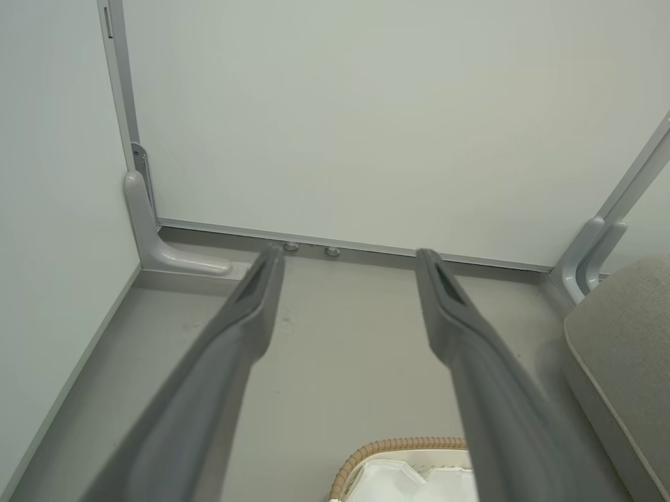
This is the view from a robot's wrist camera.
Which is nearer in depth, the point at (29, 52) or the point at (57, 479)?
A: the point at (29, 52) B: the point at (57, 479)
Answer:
A
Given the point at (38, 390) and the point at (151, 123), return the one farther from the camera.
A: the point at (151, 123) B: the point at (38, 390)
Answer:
A
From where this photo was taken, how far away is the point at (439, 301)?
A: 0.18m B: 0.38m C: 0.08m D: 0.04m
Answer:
C
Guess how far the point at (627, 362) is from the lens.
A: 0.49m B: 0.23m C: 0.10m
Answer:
A
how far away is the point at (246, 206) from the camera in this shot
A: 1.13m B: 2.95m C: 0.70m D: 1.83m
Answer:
C
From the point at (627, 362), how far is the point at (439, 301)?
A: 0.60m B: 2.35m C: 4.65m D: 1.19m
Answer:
A
